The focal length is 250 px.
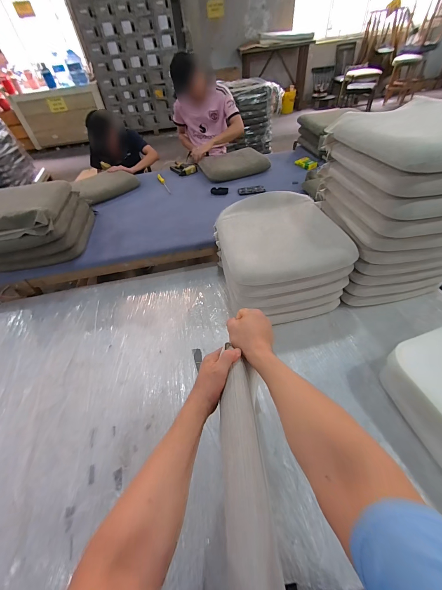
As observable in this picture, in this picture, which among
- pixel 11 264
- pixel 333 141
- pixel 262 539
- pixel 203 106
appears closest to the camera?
pixel 262 539

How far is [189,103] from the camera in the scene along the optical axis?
1.839 metres

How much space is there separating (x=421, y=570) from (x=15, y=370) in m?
1.277

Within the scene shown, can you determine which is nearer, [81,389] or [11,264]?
[81,389]

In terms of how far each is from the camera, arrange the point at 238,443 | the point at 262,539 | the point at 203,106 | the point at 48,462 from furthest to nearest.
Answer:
the point at 203,106
the point at 48,462
the point at 238,443
the point at 262,539

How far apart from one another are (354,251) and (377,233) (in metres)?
0.081

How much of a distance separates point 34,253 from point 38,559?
1072mm

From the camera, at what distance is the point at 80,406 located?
0.878m

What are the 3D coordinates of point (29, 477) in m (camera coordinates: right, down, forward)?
(-0.570, 0.543, 0.743)

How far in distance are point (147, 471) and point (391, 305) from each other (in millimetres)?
1097

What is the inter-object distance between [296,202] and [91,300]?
1.049 meters

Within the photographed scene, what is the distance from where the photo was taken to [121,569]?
0.897 ft

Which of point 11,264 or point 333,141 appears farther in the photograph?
point 11,264

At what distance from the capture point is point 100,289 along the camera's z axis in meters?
1.269

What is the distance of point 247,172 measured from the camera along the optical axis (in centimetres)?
164.9

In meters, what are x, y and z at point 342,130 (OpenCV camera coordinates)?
(0.405, -0.548, 0.830)

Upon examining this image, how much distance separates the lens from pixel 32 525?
0.677 m

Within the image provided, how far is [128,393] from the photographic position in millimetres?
899

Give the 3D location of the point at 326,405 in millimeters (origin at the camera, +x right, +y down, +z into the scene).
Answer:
(143, 150, 338)

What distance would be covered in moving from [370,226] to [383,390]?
1.773 feet

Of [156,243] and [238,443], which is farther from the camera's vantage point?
[156,243]

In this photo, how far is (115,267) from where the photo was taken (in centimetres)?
136.1

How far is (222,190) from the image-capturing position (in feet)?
5.074
